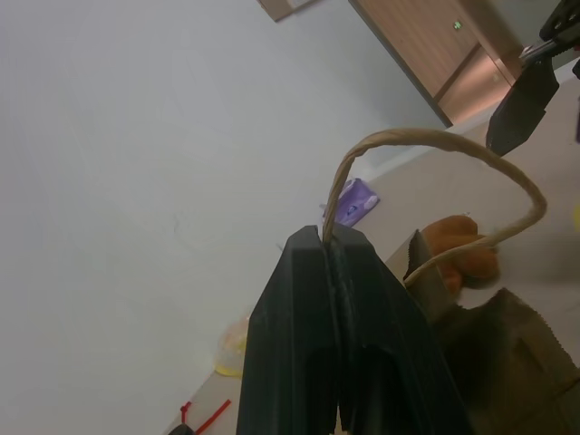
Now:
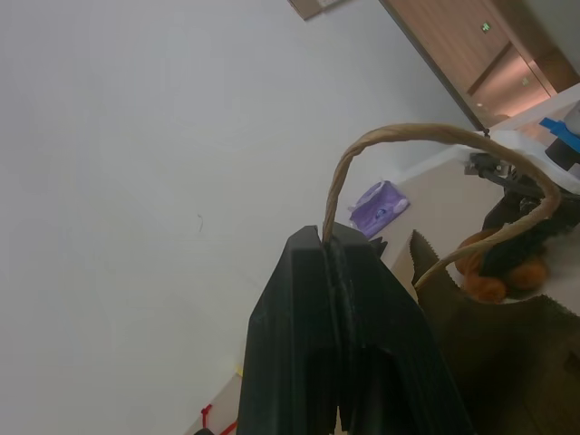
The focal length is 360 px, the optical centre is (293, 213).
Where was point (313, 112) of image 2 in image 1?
[285, 112]
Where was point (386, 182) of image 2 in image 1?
[357, 180]
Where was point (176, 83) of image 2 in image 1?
[147, 85]
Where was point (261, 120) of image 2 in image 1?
[234, 121]
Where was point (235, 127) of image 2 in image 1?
[208, 128]
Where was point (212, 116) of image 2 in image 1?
[185, 117]
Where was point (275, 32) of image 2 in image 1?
[247, 33]
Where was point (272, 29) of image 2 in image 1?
[243, 30]
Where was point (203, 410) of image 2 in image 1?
[182, 408]
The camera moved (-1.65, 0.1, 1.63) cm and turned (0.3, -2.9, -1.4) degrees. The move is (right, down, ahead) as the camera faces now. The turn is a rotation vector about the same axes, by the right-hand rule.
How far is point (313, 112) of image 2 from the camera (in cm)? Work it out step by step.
In image 1: (285, 112)
Lens distortion: small
With the camera's turn undone = (285, 112) rotated by (-0.3, 2.9, 1.4) degrees = (306, 114)
Disparity in x = 306 - 313 = -7 px, too small to triangulate
Estimated depth ≈ 88.8 cm
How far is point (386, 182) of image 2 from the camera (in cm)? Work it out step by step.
In image 1: (357, 180)
Lens distortion: small
With the camera's turn undone = (357, 180) rotated by (-0.3, 2.9, 1.4) degrees = (377, 183)
Disparity in x = 377 - 386 = -9 px, too small to triangulate
Estimated depth ≈ 74.9 cm
